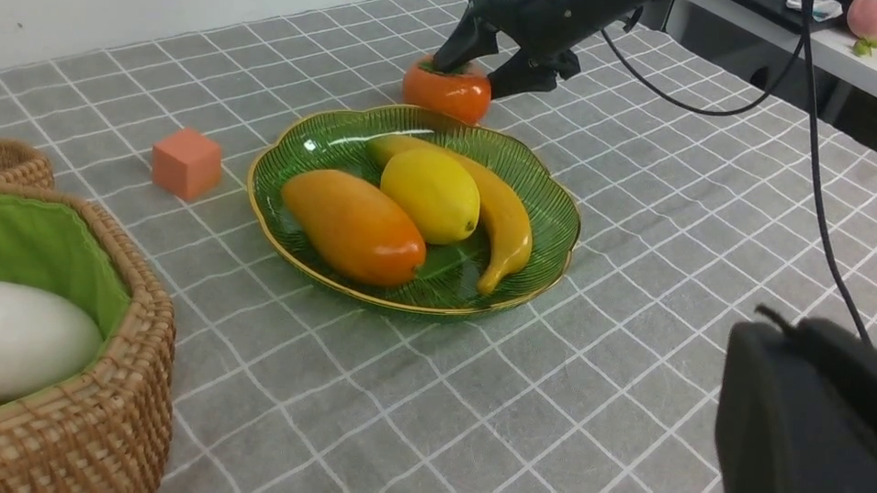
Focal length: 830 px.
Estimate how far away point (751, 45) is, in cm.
151.0
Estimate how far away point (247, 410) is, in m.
0.503
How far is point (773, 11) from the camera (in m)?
1.395
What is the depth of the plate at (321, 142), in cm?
64.9
